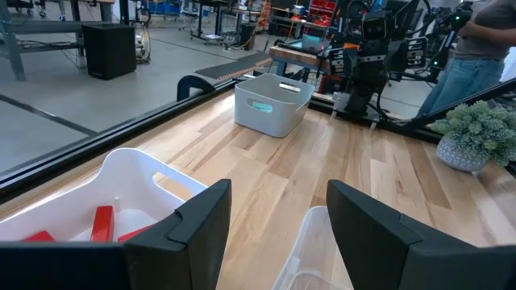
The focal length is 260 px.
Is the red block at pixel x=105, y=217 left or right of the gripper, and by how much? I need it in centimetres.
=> Lining my fingers up with the red block at pixel x=105, y=217 takes a sideways move of 16.7 cm to the left.
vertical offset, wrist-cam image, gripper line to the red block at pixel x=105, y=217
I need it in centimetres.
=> On the wrist cam picture, the red block at pixel x=105, y=217 is away from where the fingers aim, vertically, by 10.1 cm down.
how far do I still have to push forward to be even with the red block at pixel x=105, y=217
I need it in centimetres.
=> Only counting the approach direction, the red block at pixel x=105, y=217 is forward of the fingertip plane by 12.5 cm.
